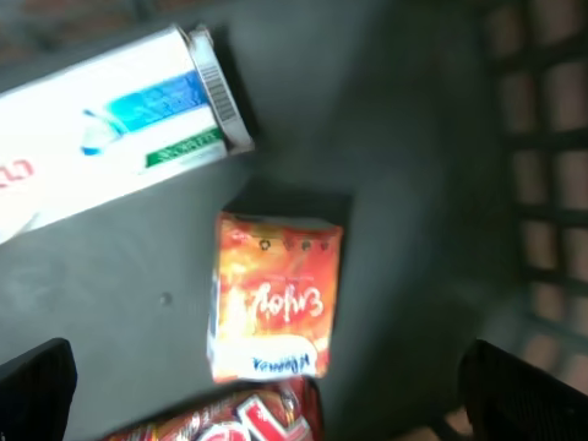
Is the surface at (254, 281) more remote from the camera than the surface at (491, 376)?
Yes
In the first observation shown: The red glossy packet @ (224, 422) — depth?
19.2 cm
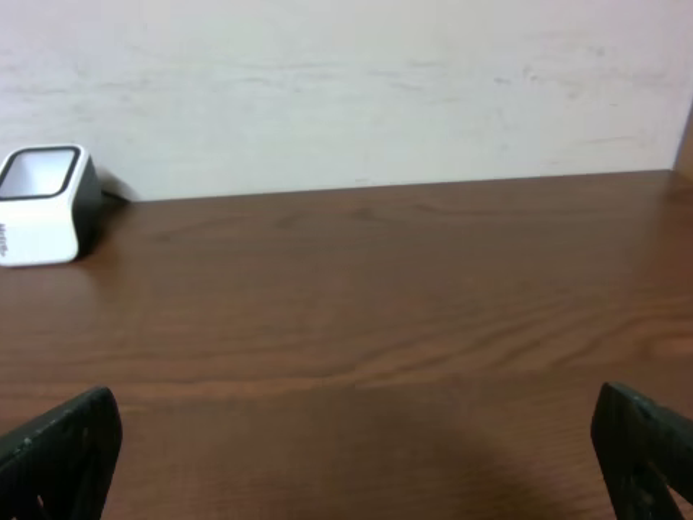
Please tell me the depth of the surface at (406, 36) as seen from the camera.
51.3 cm
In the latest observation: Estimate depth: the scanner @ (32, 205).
43.7 cm
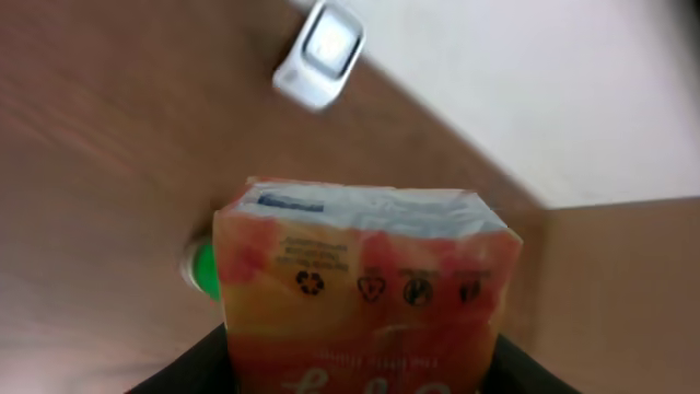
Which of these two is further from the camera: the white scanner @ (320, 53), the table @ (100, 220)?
The white scanner
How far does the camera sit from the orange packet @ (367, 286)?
6.2 cm
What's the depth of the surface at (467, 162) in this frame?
77.1 cm
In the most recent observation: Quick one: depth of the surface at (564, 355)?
80.1 cm
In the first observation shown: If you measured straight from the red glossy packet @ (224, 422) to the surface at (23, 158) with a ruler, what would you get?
14.8 cm
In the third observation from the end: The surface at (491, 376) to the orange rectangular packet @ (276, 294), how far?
9.8 cm
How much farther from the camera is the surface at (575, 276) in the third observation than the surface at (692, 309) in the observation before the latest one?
46.4 cm
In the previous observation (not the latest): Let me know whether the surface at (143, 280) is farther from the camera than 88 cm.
No
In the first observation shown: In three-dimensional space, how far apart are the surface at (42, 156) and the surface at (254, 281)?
9.5 cm
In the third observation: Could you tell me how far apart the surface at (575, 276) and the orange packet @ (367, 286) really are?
95.8 cm
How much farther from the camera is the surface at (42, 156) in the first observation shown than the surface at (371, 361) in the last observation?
7.6 cm
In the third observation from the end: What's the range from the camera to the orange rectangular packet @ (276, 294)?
17.0 cm
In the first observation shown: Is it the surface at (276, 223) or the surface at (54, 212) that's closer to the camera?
The surface at (54, 212)
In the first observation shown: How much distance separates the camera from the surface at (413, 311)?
21.8 cm
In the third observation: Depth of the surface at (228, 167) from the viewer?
46.8 cm
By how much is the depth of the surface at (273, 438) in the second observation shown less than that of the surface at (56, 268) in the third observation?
7.1 cm
